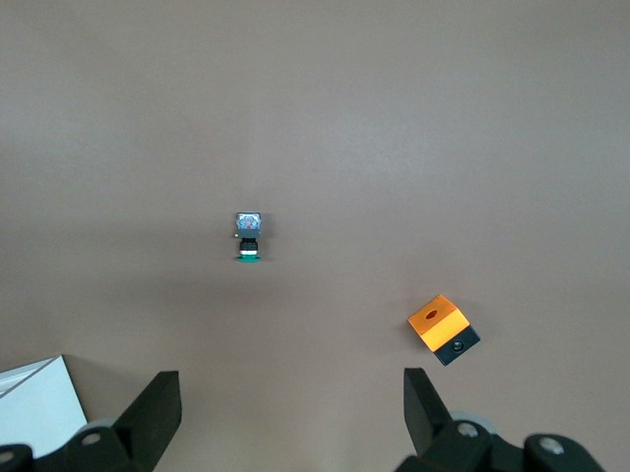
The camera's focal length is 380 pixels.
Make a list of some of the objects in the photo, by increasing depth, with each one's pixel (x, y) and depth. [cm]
1. orange and black block: [441, 324], 57.5 cm
2. small teal electronic component: [248, 224], 58.7 cm

